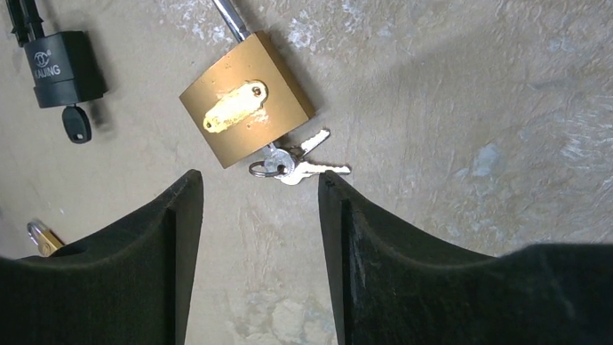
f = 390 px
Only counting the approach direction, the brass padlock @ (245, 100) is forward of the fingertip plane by 0.057 m.
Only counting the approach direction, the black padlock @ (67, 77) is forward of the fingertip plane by 0.111 m.
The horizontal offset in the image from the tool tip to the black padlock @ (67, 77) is 0.131 m to the left.
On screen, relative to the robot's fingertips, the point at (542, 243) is lower.
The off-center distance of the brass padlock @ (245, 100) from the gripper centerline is 0.008 m to the left.
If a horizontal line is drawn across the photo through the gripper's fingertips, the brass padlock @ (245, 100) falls above it.
